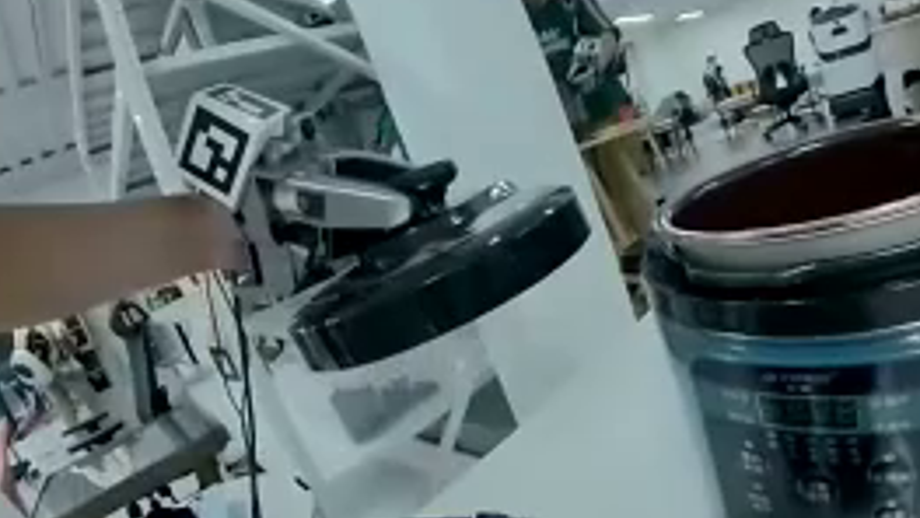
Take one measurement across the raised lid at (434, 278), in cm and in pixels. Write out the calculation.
Physical span ≈ 20.0 cm
Opposite edges: (302, 348), (578, 203)
Span in the image = √((578 - 302)² + (348 - 203)²) = 312 px
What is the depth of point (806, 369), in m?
0.184
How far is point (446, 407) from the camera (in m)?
1.157
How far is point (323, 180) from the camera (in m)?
0.374
